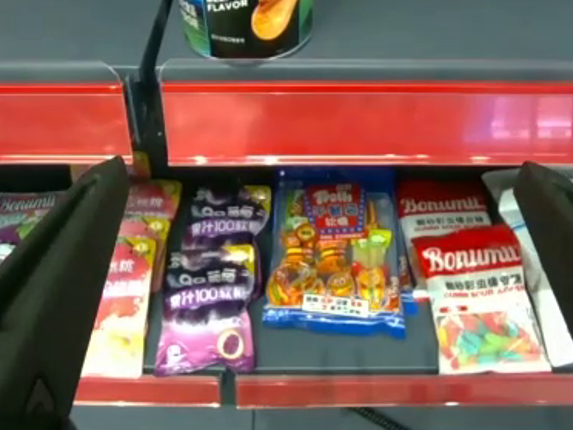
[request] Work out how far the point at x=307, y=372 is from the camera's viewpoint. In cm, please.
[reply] ~56.6 centimeters
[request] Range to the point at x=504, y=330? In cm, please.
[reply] ~57.4 centimeters
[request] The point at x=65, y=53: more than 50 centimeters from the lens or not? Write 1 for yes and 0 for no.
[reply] 0
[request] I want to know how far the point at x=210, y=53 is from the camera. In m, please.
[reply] ~0.236 meters
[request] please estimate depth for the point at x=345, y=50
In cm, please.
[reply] ~24.1 centimeters
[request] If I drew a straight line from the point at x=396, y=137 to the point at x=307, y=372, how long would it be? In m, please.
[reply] ~0.390 meters
